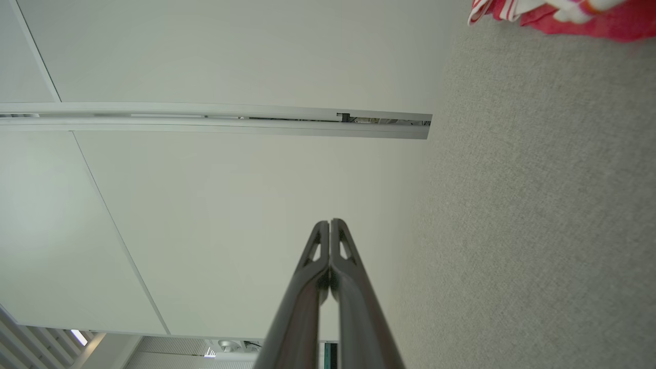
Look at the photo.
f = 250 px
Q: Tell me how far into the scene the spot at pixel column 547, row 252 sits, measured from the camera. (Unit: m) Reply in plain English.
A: It's about 0.155 metres away.
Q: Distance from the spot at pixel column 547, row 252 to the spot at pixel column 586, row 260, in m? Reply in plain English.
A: Straight line: 0.024 metres.
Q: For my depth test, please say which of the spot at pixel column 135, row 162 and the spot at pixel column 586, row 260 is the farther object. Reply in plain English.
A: That would be the spot at pixel column 135, row 162.
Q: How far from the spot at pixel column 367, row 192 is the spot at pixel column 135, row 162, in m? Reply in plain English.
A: My estimate is 0.697 metres.
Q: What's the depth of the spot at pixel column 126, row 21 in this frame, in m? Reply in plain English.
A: 0.575 metres, roughly.
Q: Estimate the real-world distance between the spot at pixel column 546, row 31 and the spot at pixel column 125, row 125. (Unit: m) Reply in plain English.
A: Looks like 0.889 metres.
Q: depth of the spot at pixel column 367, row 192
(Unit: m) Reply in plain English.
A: 0.768 metres, roughly.
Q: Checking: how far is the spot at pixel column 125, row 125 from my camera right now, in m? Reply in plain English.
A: Approximately 0.692 metres.
